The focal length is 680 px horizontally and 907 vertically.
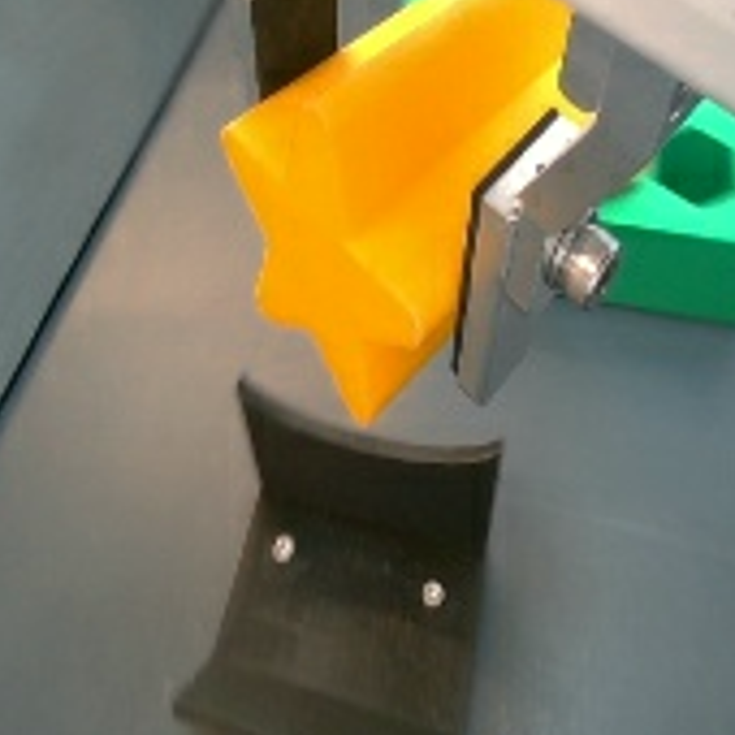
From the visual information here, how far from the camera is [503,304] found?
11.6 cm

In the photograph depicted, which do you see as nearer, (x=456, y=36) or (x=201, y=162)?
(x=456, y=36)

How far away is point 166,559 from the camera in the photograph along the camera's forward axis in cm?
34.6

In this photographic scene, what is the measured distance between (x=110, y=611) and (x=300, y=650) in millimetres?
100

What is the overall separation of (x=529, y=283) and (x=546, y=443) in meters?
0.270

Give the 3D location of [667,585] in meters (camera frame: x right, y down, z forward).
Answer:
(0.147, 0.080, 0.329)

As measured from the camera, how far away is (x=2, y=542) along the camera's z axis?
0.354m

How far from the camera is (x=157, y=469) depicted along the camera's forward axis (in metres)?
0.372

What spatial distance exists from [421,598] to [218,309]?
19.1cm

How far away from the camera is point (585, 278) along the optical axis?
0.355 feet

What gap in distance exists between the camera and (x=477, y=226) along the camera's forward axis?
0.364ft

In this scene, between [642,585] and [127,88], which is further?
[127,88]

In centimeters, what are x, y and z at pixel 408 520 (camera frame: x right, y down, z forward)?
(2.0, 5.7, 33.4)

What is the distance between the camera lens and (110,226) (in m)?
0.461

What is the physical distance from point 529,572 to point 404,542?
0.063m

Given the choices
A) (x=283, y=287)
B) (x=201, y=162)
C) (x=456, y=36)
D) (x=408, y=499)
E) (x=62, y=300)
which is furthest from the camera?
(x=201, y=162)

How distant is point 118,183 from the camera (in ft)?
1.574

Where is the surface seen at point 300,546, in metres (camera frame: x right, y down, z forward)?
(-0.034, 0.068, 0.339)

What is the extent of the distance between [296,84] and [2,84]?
374 mm

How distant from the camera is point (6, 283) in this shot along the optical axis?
407mm

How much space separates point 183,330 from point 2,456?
4.56 inches

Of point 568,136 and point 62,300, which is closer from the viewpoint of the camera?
point 568,136

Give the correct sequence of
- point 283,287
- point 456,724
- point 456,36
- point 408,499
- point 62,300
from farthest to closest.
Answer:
point 62,300 → point 408,499 → point 456,724 → point 283,287 → point 456,36
